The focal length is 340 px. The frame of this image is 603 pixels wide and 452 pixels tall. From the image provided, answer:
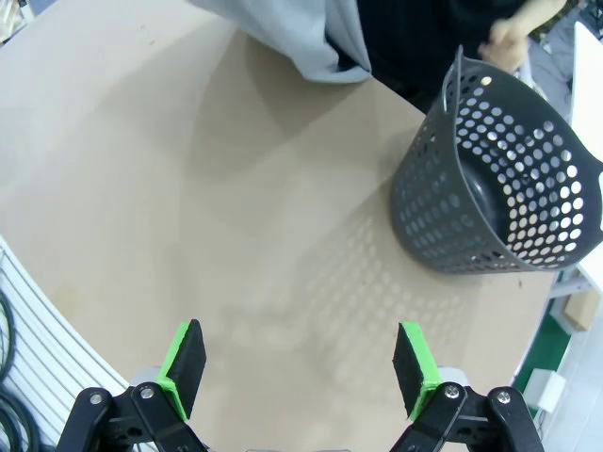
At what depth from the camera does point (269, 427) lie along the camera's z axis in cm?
37.7

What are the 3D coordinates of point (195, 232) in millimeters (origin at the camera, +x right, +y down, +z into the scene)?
(-137, -4, 424)

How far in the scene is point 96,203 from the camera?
0.41 metres

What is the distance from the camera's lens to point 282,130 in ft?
1.57

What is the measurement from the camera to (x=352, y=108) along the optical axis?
509 mm

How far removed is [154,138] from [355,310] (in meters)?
0.37

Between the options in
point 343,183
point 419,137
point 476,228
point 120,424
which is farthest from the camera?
point 343,183

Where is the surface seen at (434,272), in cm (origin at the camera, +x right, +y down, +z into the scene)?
(18.8, 5.3, 45.9)

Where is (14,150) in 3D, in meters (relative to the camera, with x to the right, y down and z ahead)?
(-0.476, -0.140, 0.406)

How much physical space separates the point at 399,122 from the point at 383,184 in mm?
119

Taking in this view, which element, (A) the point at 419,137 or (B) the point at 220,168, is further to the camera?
(B) the point at 220,168

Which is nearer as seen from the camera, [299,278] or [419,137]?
[419,137]

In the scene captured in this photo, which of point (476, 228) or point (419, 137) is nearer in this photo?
point (476, 228)

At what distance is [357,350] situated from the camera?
418 mm

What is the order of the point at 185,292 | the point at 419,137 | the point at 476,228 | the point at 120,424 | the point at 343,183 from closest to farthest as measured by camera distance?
1. the point at 120,424
2. the point at 476,228
3. the point at 419,137
4. the point at 185,292
5. the point at 343,183

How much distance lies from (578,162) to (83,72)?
30.20 inches

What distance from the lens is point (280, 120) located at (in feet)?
1.59

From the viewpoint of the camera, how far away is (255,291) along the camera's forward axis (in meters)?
0.42

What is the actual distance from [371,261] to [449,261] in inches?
4.22

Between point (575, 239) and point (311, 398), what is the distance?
1.247 ft

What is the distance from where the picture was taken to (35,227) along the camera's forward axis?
0.39 m

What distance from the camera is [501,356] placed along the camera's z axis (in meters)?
0.45

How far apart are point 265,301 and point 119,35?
54.3 cm
